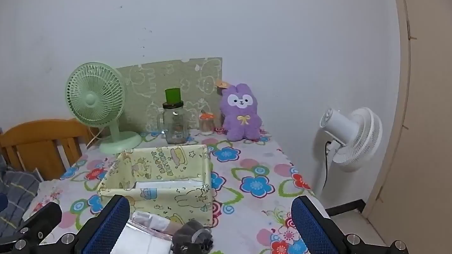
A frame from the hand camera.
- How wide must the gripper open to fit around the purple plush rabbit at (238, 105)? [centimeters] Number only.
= 11.8
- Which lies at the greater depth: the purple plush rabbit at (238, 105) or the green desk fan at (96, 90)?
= purple plush rabbit
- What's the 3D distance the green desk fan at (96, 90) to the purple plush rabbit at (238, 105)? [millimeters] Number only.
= 472
